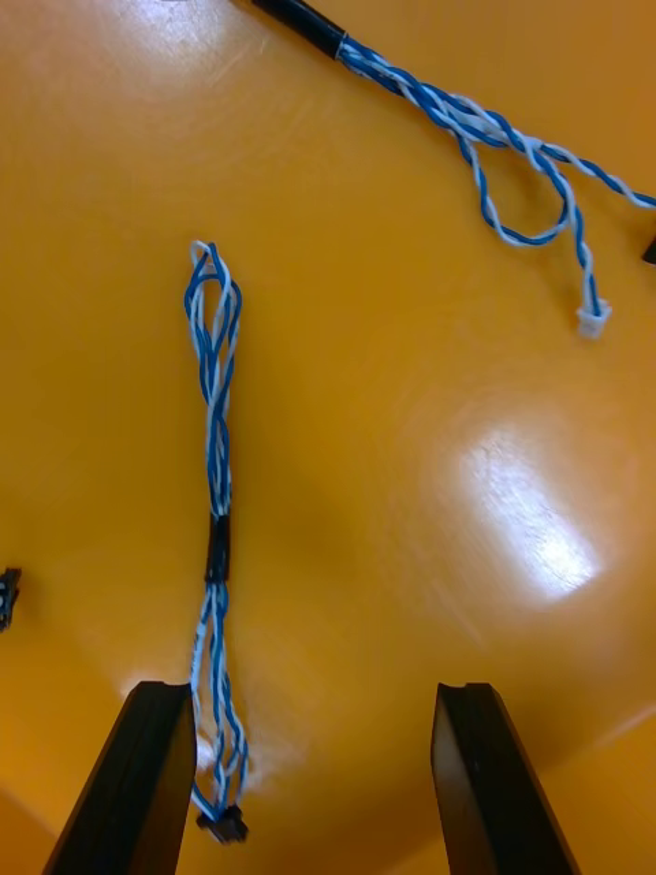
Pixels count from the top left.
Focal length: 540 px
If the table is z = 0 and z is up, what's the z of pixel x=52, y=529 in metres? 0.000 metres
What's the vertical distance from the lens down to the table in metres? 0.123 metres
